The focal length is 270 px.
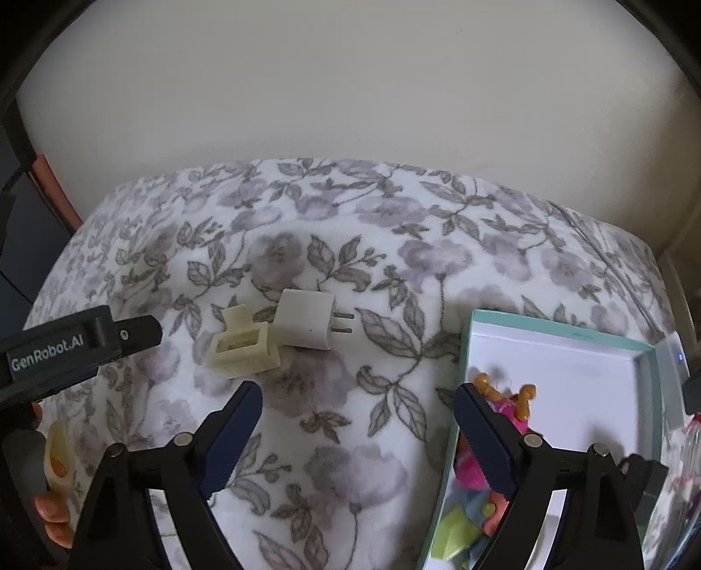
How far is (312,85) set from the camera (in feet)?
0.88

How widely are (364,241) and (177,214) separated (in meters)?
0.30

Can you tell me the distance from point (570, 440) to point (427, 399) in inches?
5.13

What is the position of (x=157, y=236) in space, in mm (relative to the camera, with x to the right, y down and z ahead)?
(-290, -107, 308)

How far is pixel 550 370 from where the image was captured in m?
0.17

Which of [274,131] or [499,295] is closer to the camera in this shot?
[499,295]

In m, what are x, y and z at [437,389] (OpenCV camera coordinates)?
(0.059, 0.058, 0.183)

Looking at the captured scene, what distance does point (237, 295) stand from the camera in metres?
0.24

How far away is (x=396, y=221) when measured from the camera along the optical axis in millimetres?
268

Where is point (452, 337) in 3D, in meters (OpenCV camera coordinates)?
(0.076, 0.022, 0.202)

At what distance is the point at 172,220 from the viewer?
1.057ft

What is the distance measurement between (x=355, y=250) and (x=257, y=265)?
3.86 inches

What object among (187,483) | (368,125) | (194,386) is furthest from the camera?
(368,125)

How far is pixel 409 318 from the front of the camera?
213mm

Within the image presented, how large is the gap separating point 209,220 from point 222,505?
12.75 inches

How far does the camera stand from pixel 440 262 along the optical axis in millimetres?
235

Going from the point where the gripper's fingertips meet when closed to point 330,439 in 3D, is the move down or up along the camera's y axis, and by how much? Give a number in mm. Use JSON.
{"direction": "down", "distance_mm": 53}

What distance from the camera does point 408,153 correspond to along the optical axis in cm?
32.4

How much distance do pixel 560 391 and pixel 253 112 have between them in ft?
1.70

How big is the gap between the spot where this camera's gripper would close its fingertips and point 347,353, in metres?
0.07

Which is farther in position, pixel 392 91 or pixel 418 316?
pixel 392 91

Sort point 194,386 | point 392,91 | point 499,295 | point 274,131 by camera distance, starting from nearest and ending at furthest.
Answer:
point 194,386, point 499,295, point 392,91, point 274,131

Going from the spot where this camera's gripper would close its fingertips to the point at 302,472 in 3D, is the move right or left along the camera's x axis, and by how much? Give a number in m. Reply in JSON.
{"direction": "left", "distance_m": 0.038}

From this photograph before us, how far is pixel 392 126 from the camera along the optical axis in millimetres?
299

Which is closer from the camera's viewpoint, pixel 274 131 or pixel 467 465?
pixel 467 465

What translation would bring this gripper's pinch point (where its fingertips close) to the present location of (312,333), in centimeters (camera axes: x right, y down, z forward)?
(-3.1, -2.0, 5.9)

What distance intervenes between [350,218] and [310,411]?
0.20 m
